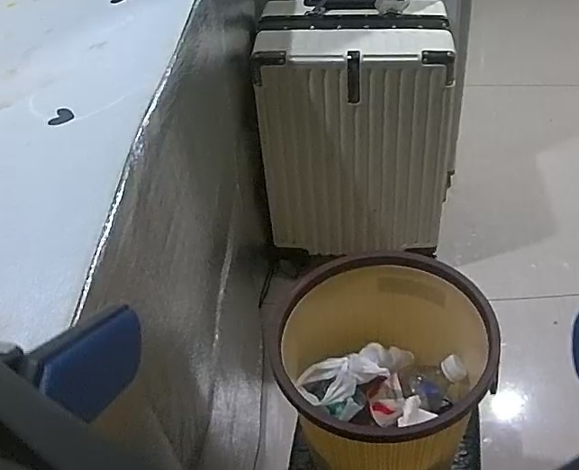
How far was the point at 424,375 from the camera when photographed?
2.645ft

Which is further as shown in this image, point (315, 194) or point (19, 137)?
point (315, 194)

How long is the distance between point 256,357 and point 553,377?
0.569 metres

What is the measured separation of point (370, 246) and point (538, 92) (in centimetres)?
85.8

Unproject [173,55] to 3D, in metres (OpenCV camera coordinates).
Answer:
(-0.127, -0.190, 0.696)

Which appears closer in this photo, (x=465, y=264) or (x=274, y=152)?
(x=274, y=152)

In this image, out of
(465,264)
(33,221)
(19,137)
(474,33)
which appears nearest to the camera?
(33,221)

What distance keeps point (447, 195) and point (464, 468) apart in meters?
0.848

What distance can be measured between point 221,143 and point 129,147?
36.1cm

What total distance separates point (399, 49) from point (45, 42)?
0.579 m

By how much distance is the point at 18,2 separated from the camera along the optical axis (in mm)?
840

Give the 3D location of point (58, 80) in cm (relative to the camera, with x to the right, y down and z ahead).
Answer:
(-25.3, -16.0, 68.1)

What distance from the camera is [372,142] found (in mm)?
1186

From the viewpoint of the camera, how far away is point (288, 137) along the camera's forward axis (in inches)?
47.01

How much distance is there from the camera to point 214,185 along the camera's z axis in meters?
0.891

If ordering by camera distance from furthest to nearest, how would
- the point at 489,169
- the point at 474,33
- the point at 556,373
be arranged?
the point at 474,33 > the point at 489,169 > the point at 556,373

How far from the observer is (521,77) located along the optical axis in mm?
1907

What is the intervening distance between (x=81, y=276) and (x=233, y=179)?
565 mm

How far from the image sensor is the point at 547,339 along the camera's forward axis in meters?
1.272

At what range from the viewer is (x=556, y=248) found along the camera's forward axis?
56.51 inches

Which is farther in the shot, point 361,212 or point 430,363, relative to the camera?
point 361,212

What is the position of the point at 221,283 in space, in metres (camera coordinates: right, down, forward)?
(-0.096, 0.068, 0.935)

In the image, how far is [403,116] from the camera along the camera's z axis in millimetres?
1133
